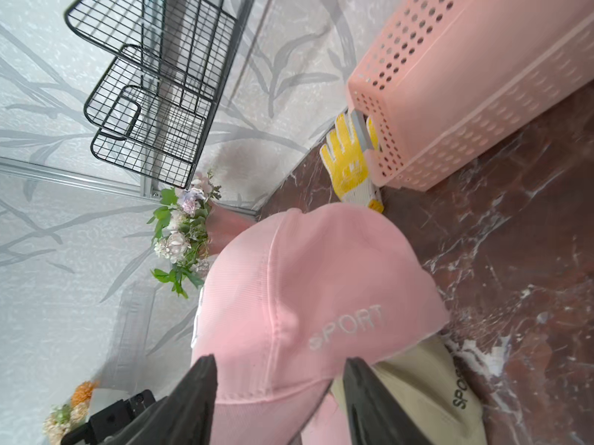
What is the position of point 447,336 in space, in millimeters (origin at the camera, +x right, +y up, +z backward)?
(178, -127, -313)

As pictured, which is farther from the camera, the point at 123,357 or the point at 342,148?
the point at 123,357

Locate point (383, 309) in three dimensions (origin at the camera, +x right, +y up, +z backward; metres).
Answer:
(0.047, -0.045, -0.143)

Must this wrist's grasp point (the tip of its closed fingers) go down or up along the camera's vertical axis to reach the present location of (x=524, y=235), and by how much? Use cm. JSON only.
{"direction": "up", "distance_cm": 3.9}

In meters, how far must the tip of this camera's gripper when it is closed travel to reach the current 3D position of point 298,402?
0.038

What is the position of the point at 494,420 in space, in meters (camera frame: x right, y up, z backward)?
(0.196, -0.184, -0.265)

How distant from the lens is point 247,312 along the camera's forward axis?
0.440ft

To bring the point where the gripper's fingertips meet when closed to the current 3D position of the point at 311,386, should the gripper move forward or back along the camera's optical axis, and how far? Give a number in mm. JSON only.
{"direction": "forward", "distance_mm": 26}

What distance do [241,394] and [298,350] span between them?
0.034 metres

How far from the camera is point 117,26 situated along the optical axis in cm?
40.9

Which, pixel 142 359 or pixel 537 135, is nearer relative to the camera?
pixel 537 135

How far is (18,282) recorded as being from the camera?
1.964 feet

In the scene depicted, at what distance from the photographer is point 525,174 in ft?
0.909

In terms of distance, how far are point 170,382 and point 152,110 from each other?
68.6 cm

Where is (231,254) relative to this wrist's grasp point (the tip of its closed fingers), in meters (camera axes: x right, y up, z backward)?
(-0.037, 0.031, -0.069)

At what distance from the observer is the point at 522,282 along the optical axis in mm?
264

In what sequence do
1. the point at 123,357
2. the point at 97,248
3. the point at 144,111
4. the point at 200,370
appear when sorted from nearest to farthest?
the point at 200,370 → the point at 144,111 → the point at 123,357 → the point at 97,248

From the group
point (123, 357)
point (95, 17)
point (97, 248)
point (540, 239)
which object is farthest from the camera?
point (97, 248)

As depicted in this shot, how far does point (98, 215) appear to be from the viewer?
29.20 inches

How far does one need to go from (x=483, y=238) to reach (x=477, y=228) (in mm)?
13

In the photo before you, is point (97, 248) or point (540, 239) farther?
point (97, 248)

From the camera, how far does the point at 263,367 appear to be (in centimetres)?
12.1

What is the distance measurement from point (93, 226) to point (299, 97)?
706mm

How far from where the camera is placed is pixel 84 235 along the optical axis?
0.705 m

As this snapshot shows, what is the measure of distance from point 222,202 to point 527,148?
2.734ft

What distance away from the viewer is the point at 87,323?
641 millimetres

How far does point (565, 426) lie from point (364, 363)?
0.879 feet
